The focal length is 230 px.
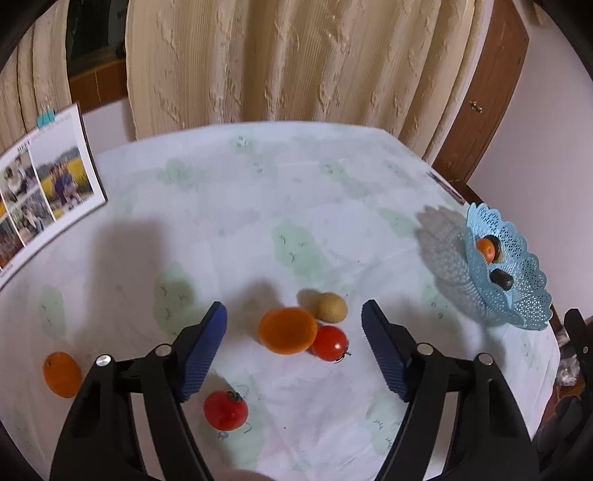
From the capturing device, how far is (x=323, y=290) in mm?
196

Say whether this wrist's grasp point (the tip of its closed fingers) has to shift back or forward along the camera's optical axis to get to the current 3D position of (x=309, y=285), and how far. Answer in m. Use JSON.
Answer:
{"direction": "forward", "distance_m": 0.067}

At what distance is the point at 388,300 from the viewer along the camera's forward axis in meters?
0.199

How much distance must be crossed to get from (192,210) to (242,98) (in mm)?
477

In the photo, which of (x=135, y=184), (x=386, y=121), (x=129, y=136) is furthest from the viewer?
(x=386, y=121)

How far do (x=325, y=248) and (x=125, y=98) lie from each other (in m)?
0.623

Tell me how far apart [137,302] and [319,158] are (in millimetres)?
311

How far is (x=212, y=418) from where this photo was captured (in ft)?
0.337

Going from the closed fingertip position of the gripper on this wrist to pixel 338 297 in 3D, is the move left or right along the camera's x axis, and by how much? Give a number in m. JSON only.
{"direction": "right", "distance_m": 0.035}

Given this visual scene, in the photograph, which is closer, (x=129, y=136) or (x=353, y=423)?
(x=353, y=423)

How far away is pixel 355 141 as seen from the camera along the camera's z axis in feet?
1.337

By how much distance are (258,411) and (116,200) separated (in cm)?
28.3

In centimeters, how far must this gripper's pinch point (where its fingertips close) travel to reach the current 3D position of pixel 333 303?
4.9

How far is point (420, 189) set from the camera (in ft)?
1.132

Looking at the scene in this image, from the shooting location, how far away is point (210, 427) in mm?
110

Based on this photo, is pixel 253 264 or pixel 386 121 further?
pixel 386 121

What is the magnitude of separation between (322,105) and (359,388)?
63.4 cm

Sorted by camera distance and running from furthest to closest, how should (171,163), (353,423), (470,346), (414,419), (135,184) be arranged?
(171,163), (135,184), (470,346), (353,423), (414,419)

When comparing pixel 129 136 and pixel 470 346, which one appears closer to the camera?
pixel 470 346

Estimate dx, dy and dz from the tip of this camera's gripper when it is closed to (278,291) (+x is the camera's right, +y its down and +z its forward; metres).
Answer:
(-0.013, 0.005, 0.059)

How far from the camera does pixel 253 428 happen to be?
0.382ft

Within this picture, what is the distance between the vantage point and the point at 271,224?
0.775ft

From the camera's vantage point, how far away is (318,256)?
0.719 feet

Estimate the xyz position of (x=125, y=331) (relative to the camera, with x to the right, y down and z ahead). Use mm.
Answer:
(-139, 71, 138)

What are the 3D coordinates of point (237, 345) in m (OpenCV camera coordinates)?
(-0.042, 0.075, 0.155)

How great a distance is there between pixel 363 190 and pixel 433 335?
210 millimetres

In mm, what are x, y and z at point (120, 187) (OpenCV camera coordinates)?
(-237, -78, 235)
